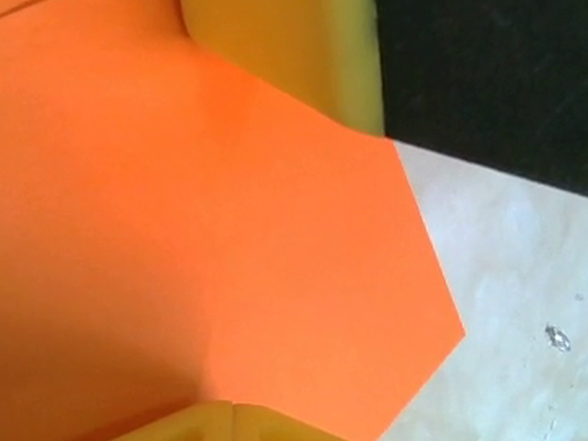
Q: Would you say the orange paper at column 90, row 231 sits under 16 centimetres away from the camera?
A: Yes
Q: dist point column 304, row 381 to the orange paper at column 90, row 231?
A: 4.7 centimetres
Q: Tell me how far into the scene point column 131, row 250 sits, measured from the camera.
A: 8.9 centimetres
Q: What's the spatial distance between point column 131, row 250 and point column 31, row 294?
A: 1.5 centimetres
